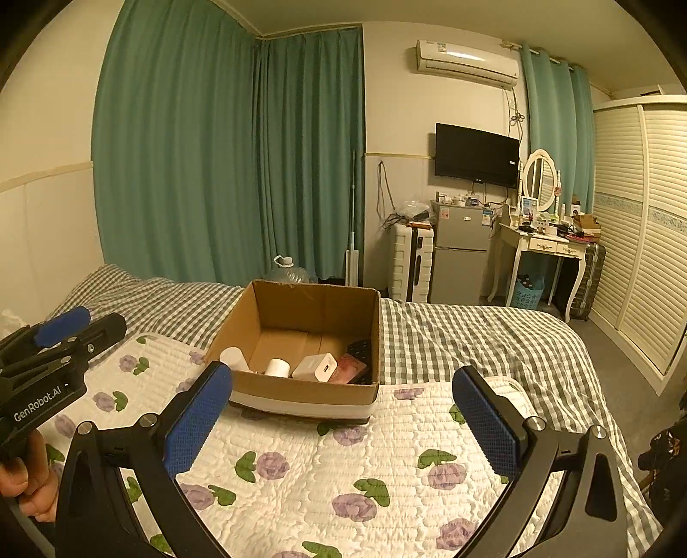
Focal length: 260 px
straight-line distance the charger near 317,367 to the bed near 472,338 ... 0.31 metres
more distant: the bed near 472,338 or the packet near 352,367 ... the bed
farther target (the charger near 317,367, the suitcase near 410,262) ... the suitcase
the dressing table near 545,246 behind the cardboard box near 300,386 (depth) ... 1.17 metres
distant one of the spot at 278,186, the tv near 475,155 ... the spot at 278,186
